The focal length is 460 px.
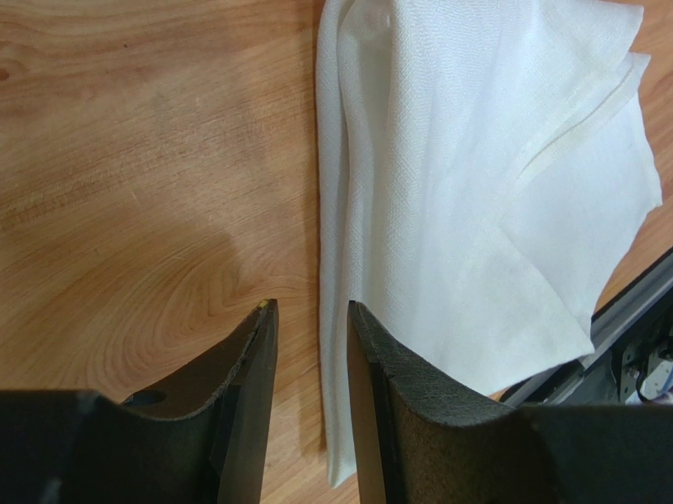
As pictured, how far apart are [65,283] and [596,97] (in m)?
0.31

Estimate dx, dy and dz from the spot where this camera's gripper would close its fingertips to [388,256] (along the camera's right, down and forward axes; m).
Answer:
(0.028, -0.019, 0.031)

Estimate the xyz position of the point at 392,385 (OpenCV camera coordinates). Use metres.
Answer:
(0.010, 0.024, 0.082)

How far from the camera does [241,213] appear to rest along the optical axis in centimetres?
17.6

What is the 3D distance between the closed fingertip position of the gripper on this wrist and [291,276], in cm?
5.1

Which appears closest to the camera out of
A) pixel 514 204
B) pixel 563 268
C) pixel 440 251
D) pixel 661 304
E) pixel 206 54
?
pixel 206 54

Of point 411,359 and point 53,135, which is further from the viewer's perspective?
point 53,135

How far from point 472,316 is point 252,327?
18.7cm

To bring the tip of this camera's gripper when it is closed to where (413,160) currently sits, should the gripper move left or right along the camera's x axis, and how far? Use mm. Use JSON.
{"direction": "right", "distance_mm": 36}

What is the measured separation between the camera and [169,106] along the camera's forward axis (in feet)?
0.49

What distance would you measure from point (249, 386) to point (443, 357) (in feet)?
0.66

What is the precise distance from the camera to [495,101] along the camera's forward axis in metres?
0.24

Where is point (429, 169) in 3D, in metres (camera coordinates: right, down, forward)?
(0.037, -0.033, 0.186)

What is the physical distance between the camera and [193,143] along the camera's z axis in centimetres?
15.9

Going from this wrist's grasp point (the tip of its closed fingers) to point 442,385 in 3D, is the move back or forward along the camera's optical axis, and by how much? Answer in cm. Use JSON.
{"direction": "back", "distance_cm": 6.6}

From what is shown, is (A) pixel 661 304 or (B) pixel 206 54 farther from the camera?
(A) pixel 661 304

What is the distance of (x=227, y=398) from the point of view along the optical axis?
72mm

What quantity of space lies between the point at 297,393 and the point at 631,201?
0.996 feet

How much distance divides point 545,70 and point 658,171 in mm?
202

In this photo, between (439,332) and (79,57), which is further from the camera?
(439,332)

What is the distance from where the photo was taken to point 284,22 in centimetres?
16.7

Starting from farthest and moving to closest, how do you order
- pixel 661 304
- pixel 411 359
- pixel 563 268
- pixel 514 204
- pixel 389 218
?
pixel 661 304 > pixel 563 268 > pixel 514 204 > pixel 389 218 > pixel 411 359

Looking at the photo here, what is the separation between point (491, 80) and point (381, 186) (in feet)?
0.33

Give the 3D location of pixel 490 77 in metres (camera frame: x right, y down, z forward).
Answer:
(0.074, -0.085, 0.225)

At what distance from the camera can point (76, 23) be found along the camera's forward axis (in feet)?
0.43

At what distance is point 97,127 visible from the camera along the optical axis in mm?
140

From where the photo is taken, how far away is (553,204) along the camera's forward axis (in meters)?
0.30
